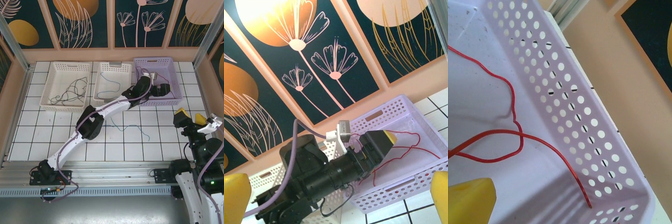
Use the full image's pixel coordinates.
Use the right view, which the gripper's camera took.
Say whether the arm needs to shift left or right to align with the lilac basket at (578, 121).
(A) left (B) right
A
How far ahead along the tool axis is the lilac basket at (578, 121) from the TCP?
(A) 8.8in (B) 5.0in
B
